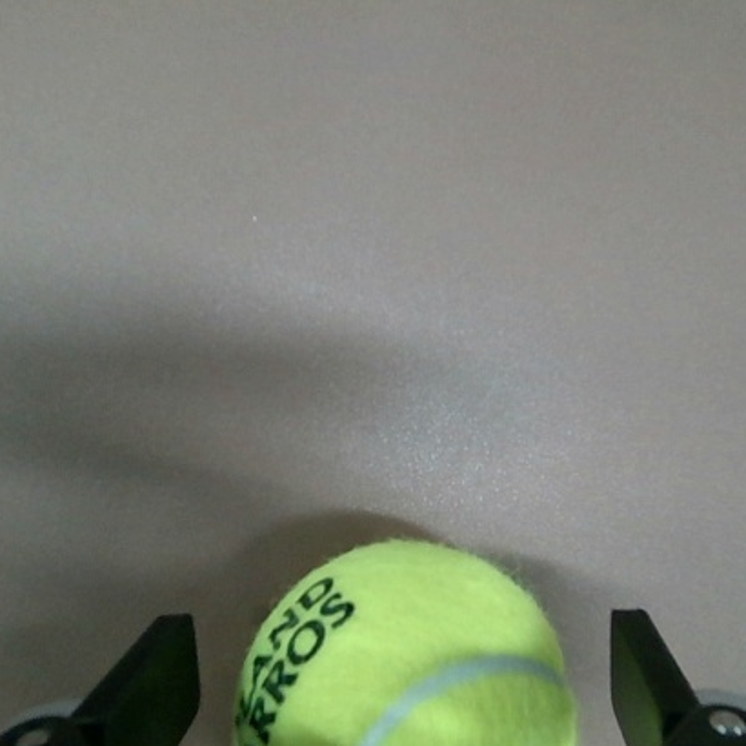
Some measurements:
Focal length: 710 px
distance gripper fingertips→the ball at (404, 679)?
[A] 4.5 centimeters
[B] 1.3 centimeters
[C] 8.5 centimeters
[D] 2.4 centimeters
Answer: [A] 4.5 centimeters
